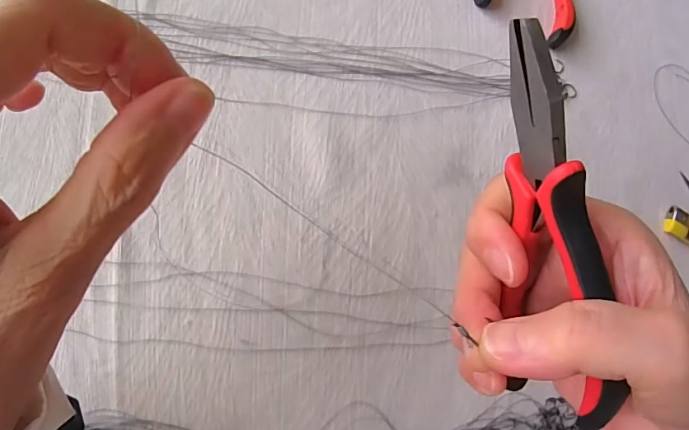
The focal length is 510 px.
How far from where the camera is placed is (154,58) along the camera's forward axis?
0.10 metres

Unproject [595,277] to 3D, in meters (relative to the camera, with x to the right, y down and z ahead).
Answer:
(0.068, 0.015, 0.124)

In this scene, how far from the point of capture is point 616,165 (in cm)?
30.3

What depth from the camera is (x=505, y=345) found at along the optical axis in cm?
12.4

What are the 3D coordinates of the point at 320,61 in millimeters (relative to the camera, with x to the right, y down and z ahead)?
(-13, -86, 274)

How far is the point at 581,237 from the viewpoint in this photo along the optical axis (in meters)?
0.12

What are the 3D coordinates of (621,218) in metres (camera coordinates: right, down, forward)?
(0.084, -0.001, 0.137)

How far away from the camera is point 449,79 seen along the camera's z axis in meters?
0.29

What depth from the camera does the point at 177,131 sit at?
0.10m

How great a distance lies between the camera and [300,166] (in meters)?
0.27

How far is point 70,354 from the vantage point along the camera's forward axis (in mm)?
241

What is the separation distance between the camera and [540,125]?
122mm
